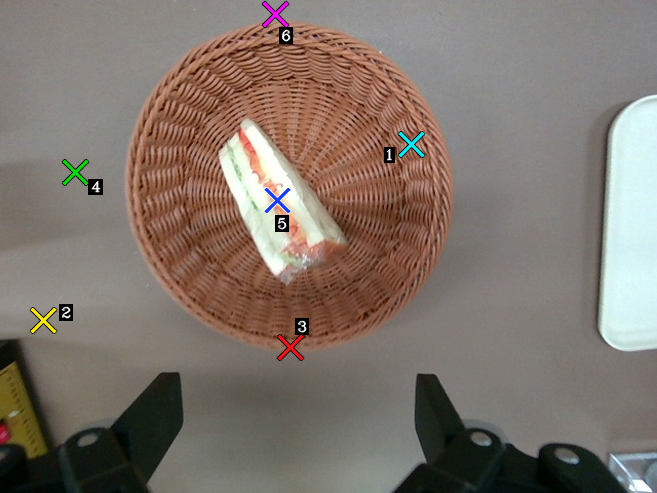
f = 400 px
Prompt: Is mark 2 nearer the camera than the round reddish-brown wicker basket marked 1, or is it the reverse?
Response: The round reddish-brown wicker basket marked 1.

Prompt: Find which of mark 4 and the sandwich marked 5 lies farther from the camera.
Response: Mark 4.

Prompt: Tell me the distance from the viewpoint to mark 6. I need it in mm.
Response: ~364 mm.

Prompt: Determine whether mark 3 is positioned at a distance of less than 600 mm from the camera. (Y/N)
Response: Y.

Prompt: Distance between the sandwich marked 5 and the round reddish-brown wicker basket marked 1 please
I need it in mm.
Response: ~134 mm.

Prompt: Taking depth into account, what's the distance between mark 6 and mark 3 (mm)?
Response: ~315 mm.

